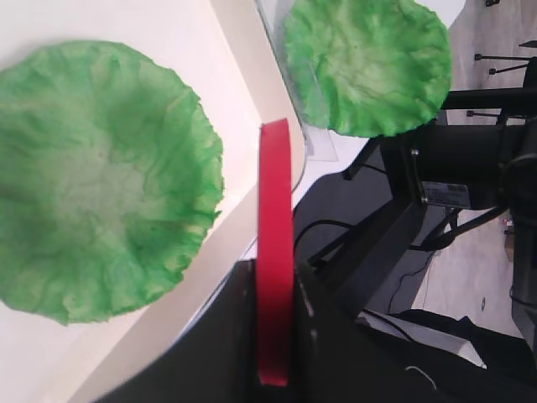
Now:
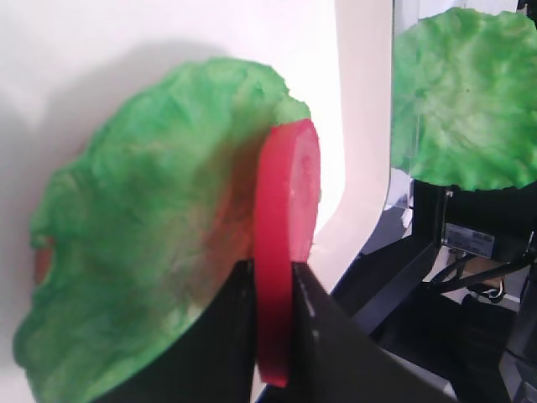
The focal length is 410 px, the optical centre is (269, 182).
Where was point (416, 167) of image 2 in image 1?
[345, 125]
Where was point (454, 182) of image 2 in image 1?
[379, 132]
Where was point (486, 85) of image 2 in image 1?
[367, 38]
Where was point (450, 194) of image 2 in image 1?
[416, 152]
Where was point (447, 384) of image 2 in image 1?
[465, 343]
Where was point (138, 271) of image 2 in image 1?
[38, 193]
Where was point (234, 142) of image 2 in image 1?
[103, 100]
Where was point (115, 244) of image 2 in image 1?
[12, 172]
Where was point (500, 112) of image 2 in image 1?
[388, 59]
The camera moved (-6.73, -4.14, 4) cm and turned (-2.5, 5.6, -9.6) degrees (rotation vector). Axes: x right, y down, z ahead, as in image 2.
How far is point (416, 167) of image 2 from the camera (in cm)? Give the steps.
In image 1: (345, 125)
Lens distortion: small
Without the rotation = (345, 125) rotated by (2.5, -5.6, 9.6) degrees = (315, 118)
Disparity in x = 315 - 416 = -101 px
Pixels from centre = 315 - 269 = 46 px
Depth = (focal length * move right - pixels from centre * move ahead) / disparity = (410 * (-6.73) - 46 * 4) / (-101) = (-2759.3 - 184) / (-101) = -2943.3 / (-101) = 29.1 cm
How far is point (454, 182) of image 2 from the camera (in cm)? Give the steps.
In image 1: (379, 132)
Lens distortion: small
Without the rotation = (379, 132) rotated by (2.5, -5.6, 9.6) degrees = (346, 131)
Disparity in x = 346 - 454 = -108 px
Pixels from centre = 346 - 269 = 77 px
Depth = (focal length * move right - pixels from centre * move ahead) / disparity = (410 * (-6.73) - 77 * 4) / (-108) = (-2759.3 - 308) / (-108) = -3067.3 / (-108) = 28.4 cm
